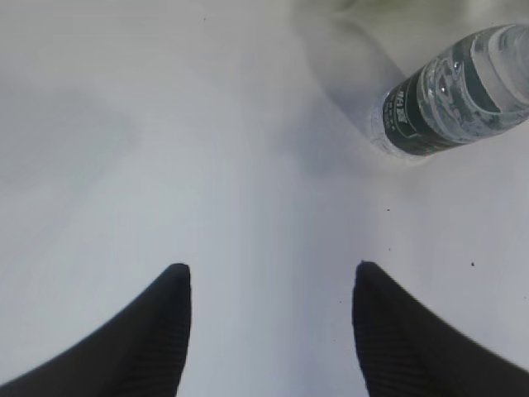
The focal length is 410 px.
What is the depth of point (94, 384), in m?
0.064
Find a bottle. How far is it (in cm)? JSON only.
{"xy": [469, 95], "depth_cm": 22.2}
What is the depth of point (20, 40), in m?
0.309
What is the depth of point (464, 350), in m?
0.075
